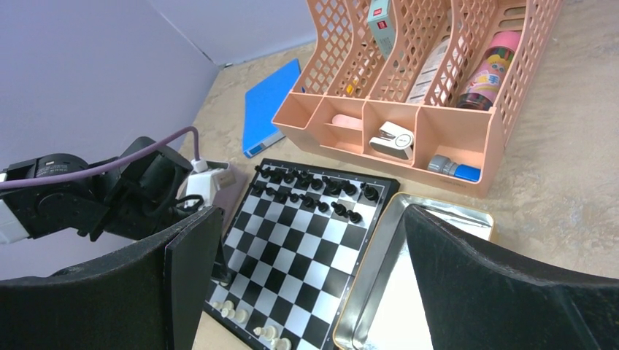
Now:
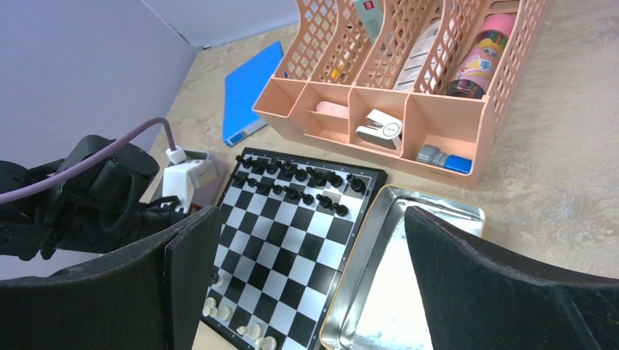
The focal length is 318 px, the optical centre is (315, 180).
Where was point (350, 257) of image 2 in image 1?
[362, 262]
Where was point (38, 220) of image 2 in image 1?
moved
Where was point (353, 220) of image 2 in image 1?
[366, 227]
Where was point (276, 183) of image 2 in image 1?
[293, 192]
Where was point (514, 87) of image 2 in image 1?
[522, 100]
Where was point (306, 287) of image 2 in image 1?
[321, 291]
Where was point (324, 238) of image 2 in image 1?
[338, 244]
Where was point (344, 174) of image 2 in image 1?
[358, 183]
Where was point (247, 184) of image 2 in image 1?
[265, 192]
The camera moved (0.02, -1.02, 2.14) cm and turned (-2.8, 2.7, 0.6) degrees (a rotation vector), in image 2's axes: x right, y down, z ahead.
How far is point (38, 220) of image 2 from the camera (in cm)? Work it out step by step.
Match in image 1: it moved, so can't triangulate
Estimated depth: about 27.6 cm
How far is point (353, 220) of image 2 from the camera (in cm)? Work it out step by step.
Match in image 1: (366, 227)
Lens distortion: small
With the camera's turn undone = (366, 227) rotated by (2.8, -2.7, -0.6) degrees = (351, 211)
Parallax in y = 211 - 220 = -9 px, too small to triangulate
Estimated depth: about 40.5 cm
